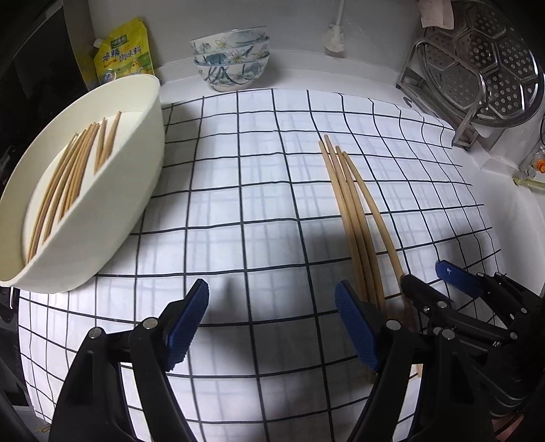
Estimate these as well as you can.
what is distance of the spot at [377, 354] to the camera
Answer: Around 6.1 cm.
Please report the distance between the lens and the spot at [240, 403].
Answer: It's roughly 10.5 cm from the lens.
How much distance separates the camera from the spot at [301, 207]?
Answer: Approximately 17.8 cm.
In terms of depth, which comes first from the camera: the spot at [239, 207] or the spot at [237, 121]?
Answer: That's the spot at [239, 207].
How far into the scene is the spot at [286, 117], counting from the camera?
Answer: It's roughly 23.5 cm from the lens.
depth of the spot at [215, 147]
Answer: 20.7 cm from the camera.
